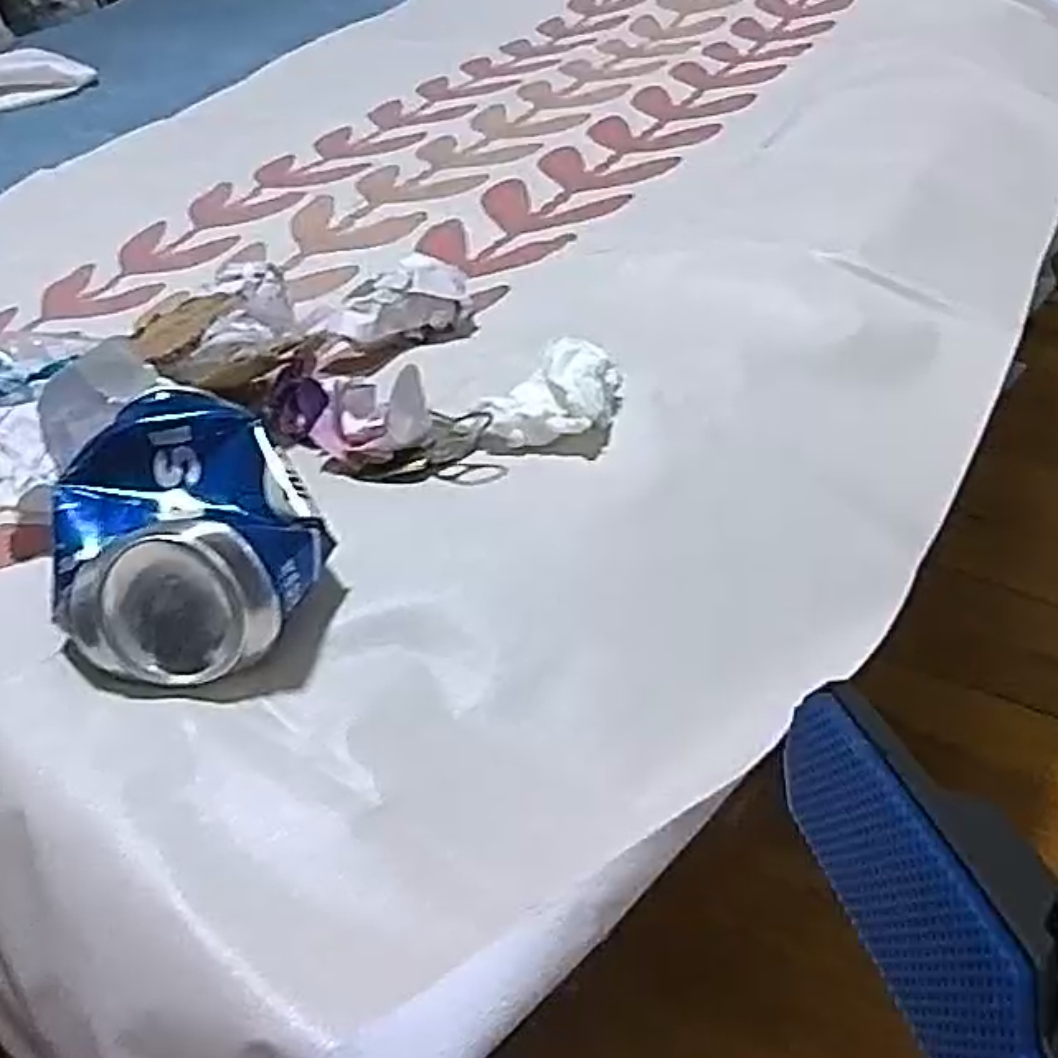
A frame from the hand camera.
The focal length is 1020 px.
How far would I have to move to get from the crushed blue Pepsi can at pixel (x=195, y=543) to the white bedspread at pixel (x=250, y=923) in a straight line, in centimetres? 11.9
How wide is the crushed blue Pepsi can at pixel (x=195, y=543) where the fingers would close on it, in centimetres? 9.6
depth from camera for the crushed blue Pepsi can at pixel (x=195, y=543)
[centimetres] 31.4
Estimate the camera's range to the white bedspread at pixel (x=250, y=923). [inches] 10.0
